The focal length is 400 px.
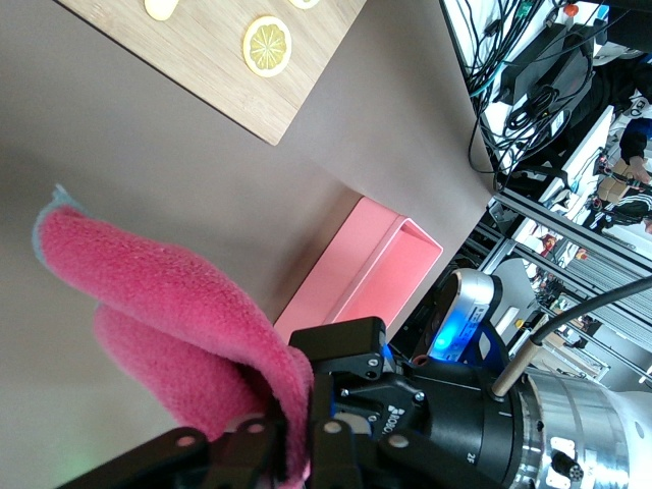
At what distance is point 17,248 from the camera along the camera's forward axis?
1.204 ft

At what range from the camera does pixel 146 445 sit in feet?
0.353

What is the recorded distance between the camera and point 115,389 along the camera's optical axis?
0.552 meters

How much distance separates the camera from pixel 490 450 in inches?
8.45

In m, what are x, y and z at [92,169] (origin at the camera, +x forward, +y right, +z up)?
(0.375, -0.227, 0.076)

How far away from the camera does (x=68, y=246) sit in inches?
5.61

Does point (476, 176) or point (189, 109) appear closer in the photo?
point (189, 109)

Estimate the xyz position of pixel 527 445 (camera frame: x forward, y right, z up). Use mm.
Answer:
(214, 108, -107)

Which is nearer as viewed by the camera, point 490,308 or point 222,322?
point 222,322

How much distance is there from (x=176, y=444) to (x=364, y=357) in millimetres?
127

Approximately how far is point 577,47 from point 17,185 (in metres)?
1.086

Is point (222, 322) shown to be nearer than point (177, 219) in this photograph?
Yes

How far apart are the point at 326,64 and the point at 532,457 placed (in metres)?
0.445

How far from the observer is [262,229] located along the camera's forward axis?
581mm

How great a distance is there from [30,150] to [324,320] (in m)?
0.483

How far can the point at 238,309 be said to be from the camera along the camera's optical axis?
14.2cm

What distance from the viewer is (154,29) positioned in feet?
1.111

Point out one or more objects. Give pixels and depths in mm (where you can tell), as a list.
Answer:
- cloth (154, 285): 139 mm
- bin (377, 270)
